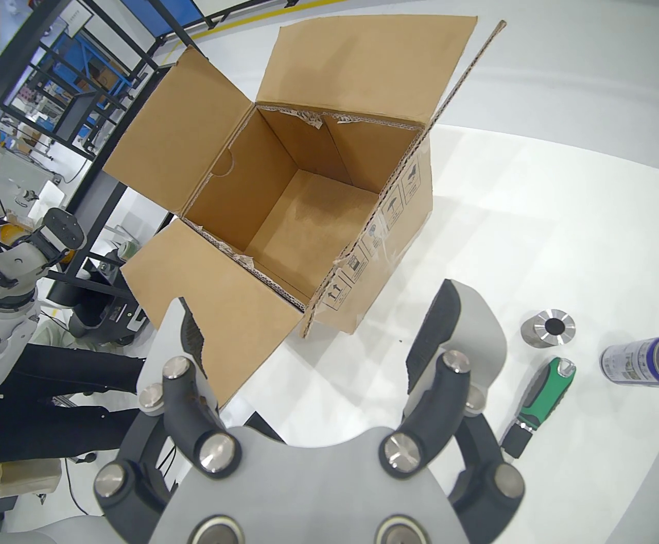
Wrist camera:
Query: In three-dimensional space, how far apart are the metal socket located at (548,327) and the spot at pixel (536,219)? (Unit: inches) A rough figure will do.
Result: 6 in
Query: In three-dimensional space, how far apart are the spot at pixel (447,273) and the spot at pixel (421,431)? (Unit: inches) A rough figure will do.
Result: 13 in
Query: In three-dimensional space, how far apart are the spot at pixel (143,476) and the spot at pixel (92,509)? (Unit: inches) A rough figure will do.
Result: 78 in
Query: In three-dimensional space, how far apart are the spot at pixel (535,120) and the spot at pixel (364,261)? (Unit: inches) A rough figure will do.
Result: 53 in
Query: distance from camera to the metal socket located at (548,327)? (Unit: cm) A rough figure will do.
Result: 25 cm
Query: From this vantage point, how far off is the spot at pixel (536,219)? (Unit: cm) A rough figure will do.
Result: 32 cm
